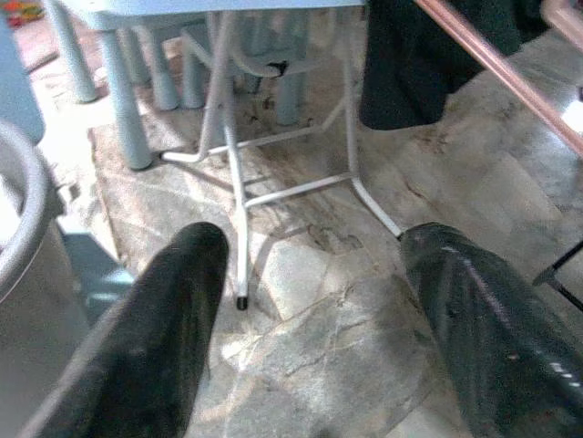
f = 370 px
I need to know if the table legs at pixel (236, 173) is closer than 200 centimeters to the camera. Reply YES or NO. YES
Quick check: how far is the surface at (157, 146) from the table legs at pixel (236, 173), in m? Just about 0.477 meters.
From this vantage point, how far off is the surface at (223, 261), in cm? Approximately 9.7 centimeters.
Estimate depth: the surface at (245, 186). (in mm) It's roughly 1108 millimeters from the lens.
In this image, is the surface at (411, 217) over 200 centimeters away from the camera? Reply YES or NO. NO
